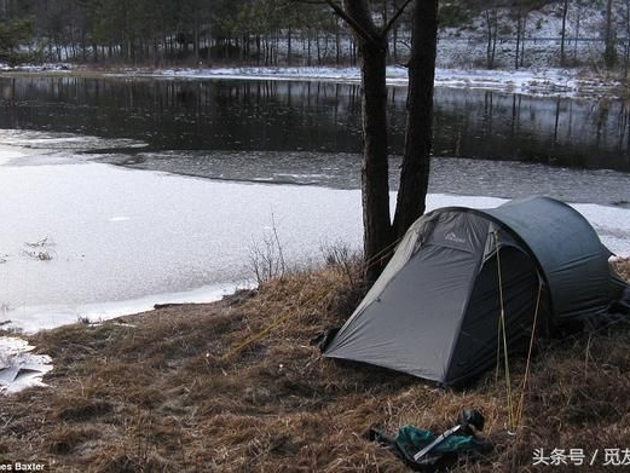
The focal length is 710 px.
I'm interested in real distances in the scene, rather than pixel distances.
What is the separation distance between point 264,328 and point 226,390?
127cm

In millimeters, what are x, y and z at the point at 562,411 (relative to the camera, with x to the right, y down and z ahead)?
(1455, 1029, 4210)

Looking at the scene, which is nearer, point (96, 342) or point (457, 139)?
point (96, 342)

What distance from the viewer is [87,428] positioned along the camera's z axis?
14.1 ft

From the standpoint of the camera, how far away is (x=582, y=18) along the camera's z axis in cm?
6690

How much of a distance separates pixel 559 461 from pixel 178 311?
4716 mm

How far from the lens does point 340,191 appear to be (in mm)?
13569

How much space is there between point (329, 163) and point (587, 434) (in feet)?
43.9

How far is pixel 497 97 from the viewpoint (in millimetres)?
35751

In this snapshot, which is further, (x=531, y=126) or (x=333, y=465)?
(x=531, y=126)

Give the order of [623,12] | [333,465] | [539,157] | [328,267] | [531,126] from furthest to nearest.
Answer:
[623,12]
[531,126]
[539,157]
[328,267]
[333,465]

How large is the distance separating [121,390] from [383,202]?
3.06 meters

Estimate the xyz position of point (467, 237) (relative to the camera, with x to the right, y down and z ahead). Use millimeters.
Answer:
(1176, 9, 5521)

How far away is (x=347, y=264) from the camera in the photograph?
6.83 metres

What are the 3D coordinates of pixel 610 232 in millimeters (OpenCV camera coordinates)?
(4435, -55, 10800)

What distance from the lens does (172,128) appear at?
895 inches

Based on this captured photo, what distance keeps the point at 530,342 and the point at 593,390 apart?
3.09 feet

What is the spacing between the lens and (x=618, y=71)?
45.2 meters

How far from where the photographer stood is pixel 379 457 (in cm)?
389

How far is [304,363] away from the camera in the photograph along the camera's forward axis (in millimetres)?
5621

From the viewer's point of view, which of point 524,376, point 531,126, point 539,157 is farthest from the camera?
point 531,126

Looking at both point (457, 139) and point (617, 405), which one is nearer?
point (617, 405)

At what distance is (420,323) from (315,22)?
15.1 feet
